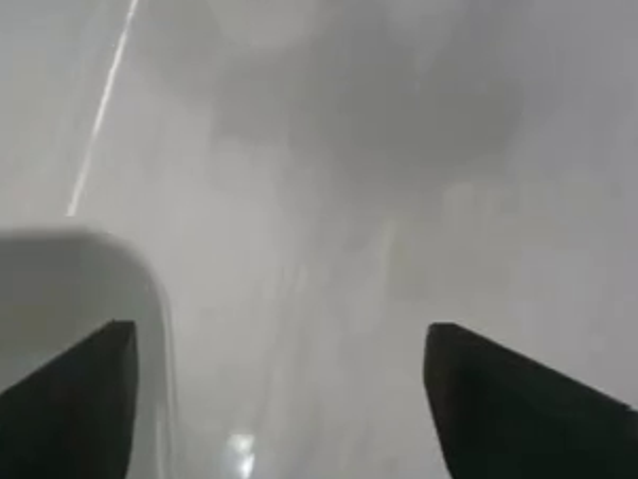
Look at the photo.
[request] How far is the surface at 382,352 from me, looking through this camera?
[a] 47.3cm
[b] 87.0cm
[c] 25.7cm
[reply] c
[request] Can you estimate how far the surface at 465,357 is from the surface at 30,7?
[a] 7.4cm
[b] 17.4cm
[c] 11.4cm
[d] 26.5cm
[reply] d
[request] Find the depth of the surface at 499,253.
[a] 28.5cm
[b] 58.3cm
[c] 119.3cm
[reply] a
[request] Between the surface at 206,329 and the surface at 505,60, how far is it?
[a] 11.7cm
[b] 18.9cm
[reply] b
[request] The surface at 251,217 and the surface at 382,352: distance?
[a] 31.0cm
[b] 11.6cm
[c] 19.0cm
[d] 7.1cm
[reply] d
